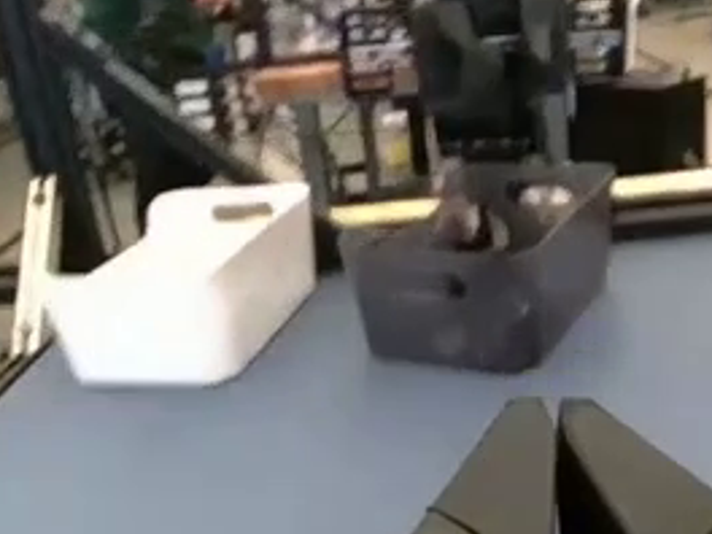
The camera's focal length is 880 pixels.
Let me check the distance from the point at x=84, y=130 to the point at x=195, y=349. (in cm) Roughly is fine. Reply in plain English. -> Between the point at x=84, y=130 and the point at x=195, y=349, the distance is 27 cm.
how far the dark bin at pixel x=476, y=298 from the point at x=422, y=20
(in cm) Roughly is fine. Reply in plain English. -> Measured in 3D, the distance from the dark bin at pixel x=476, y=298 to the point at x=422, y=20 is 16 cm.
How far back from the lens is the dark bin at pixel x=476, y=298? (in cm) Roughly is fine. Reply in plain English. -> The camera depth at the dark bin at pixel x=476, y=298 is 52 cm.
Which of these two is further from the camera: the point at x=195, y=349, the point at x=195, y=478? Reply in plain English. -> Of the point at x=195, y=349 and the point at x=195, y=478, the one farther from the camera is the point at x=195, y=349.
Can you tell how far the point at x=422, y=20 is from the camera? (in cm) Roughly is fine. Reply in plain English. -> The point at x=422, y=20 sits 51 cm from the camera.
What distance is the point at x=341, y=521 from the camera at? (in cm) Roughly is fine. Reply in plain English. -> The point at x=341, y=521 sits 43 cm from the camera.
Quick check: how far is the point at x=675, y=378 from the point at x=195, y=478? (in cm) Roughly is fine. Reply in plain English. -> The point at x=675, y=378 and the point at x=195, y=478 are 28 cm apart.
